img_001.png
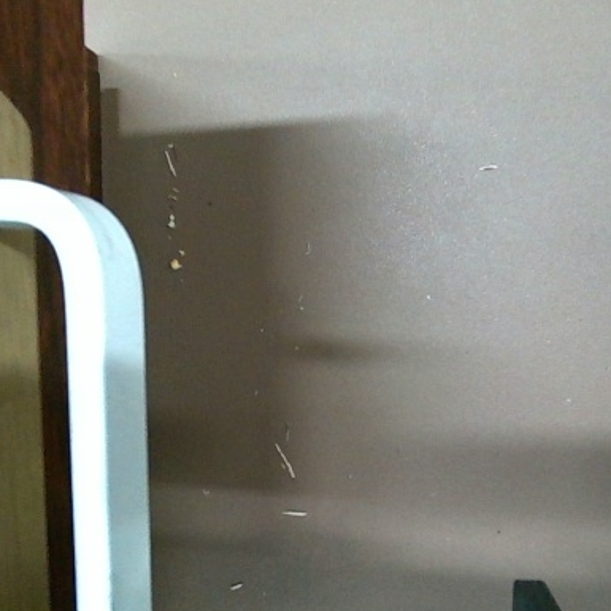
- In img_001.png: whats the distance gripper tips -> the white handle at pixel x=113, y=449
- About 8.0 centimeters.
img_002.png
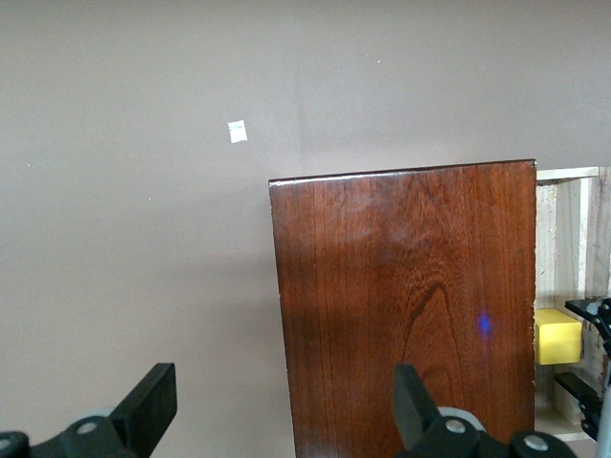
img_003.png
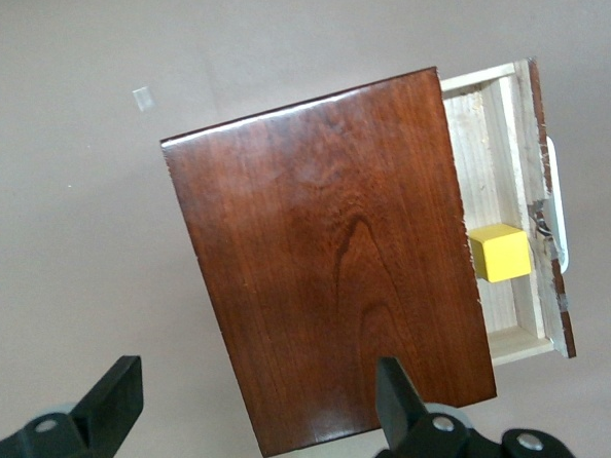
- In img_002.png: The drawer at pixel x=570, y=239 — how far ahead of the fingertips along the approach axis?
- About 26.8 centimeters.
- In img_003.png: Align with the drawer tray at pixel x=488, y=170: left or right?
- Right.
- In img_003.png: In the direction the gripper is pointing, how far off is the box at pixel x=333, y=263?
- About 21.8 centimeters.
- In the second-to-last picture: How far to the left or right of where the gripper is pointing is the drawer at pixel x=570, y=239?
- 31.6 centimeters right.
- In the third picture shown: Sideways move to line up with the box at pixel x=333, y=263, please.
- 5.6 centimeters right.
